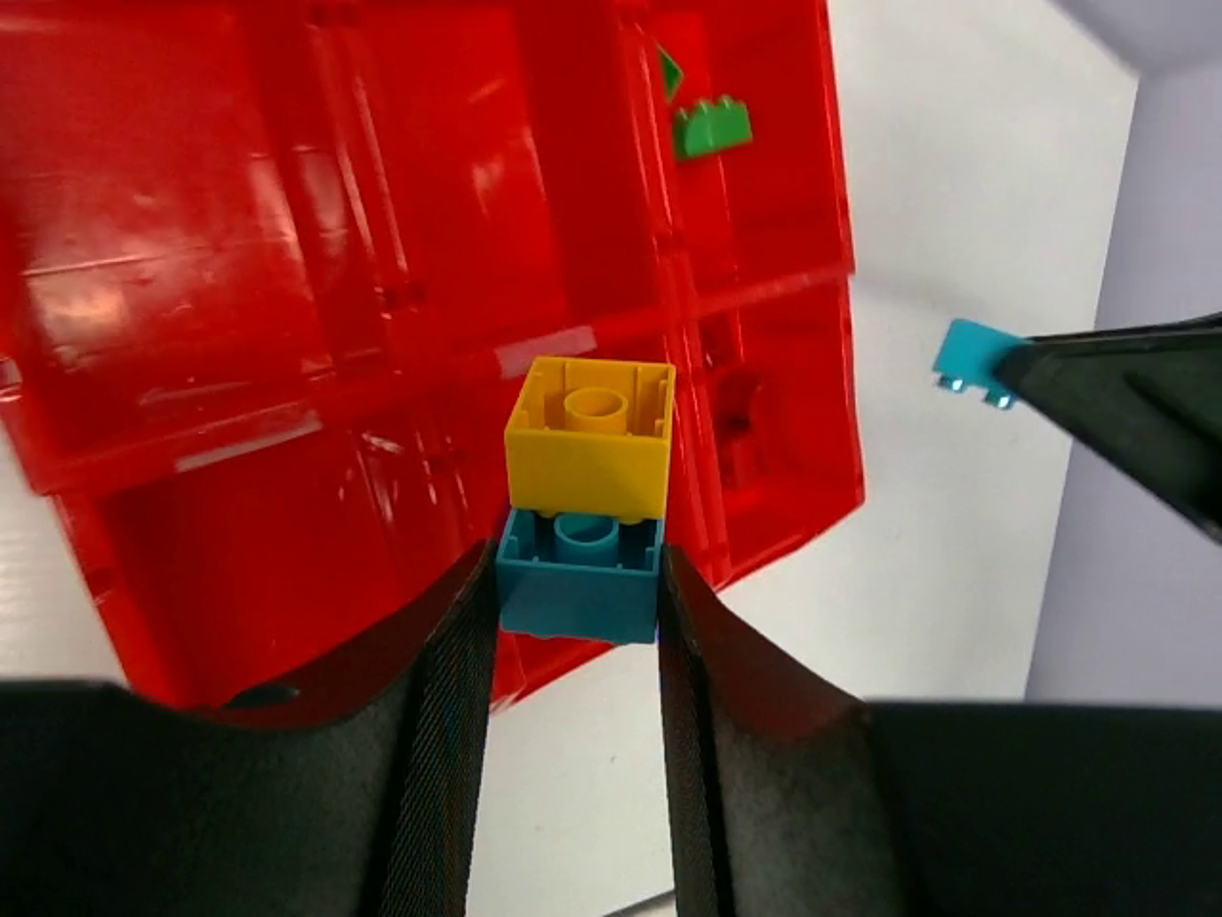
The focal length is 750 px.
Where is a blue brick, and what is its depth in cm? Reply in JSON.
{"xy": [575, 572], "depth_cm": 13.7}
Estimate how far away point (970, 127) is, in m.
0.570
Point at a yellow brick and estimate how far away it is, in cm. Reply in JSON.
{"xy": [592, 421], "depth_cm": 14.4}
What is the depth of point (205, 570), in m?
0.310
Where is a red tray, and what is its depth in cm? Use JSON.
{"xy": [302, 228], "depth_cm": 30.0}
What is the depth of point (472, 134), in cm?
34.3
